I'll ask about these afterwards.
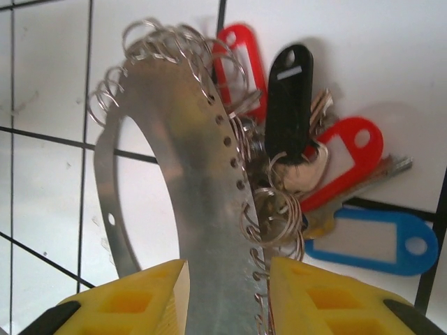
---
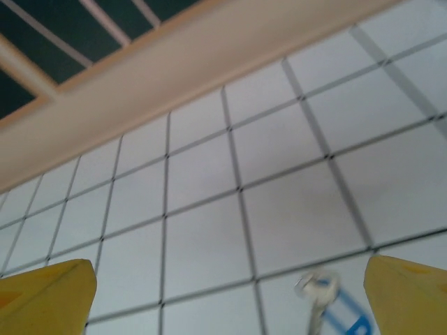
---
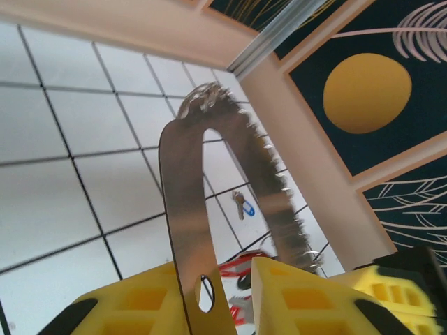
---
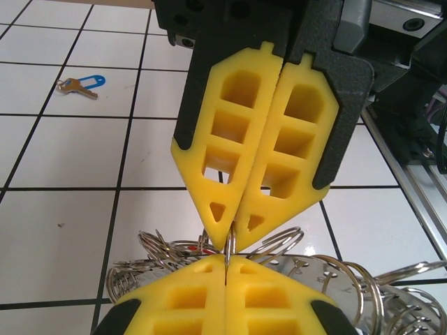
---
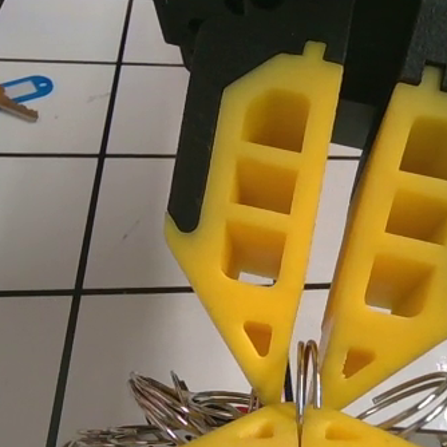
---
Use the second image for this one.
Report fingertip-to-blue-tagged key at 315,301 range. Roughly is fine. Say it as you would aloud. Six inches.
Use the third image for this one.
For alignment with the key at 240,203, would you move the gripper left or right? Right.
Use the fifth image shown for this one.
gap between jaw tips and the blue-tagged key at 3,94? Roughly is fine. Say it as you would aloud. Thirteen inches.
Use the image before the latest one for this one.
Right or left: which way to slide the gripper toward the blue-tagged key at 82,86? Left.
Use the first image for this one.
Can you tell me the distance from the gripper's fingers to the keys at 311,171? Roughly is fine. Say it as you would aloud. Two inches.
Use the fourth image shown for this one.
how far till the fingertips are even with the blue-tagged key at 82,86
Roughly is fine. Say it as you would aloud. Eleven inches.
